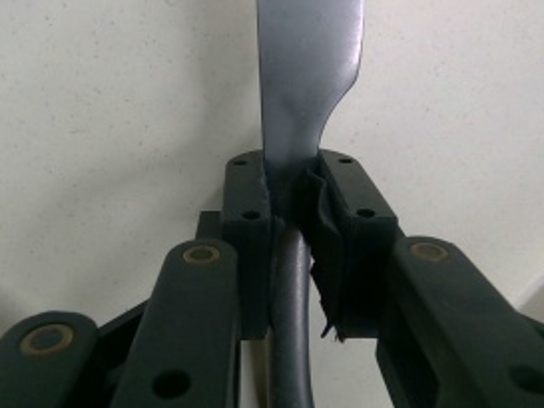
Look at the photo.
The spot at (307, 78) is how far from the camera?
9.1cm
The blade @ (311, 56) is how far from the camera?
8.9cm
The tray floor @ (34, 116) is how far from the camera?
10.0cm
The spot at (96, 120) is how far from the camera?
10.5cm
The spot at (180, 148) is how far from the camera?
11.3cm
